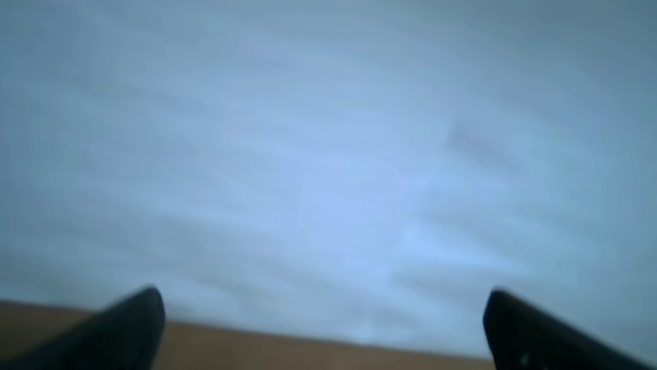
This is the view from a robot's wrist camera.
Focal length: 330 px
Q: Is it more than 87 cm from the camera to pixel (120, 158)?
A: No.
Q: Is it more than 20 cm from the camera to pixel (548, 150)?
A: Yes.
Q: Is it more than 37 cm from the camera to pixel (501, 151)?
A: Yes.
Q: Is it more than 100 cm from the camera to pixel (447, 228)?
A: No.
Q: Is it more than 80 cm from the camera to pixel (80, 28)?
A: No.
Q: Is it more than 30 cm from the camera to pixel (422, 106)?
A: Yes.
